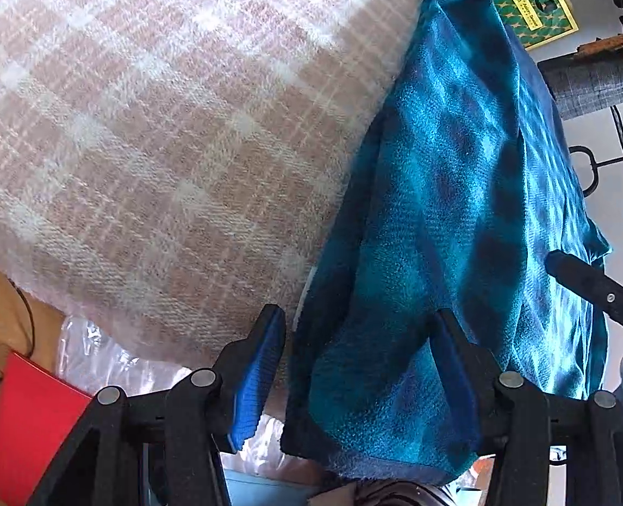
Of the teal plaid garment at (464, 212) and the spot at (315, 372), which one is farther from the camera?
The teal plaid garment at (464, 212).
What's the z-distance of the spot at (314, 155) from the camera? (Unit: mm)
151 mm.
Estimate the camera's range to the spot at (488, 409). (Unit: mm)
68 mm.
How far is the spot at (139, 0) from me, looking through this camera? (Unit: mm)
109 mm.
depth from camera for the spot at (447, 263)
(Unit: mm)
152 mm.
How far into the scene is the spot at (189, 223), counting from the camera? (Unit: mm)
116 mm.
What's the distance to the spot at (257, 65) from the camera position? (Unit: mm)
142 mm.
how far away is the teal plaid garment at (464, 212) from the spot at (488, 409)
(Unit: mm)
127 mm.
